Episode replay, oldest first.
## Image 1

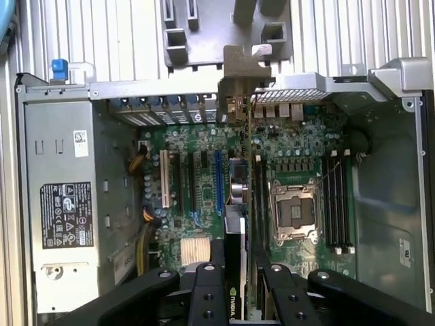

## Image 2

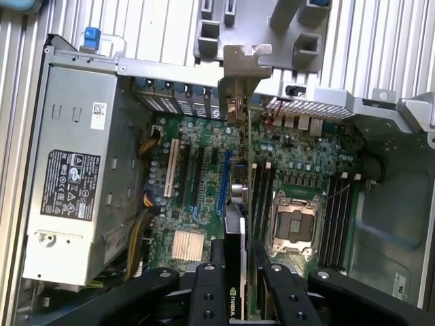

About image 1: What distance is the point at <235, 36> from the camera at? 0.427 metres
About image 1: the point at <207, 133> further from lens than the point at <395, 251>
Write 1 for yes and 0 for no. 1
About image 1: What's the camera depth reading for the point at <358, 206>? 0.404 metres
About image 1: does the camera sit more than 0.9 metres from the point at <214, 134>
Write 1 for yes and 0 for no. 0
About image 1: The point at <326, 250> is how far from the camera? 0.412 metres
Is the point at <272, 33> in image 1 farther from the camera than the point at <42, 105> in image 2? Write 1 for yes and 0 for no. 1
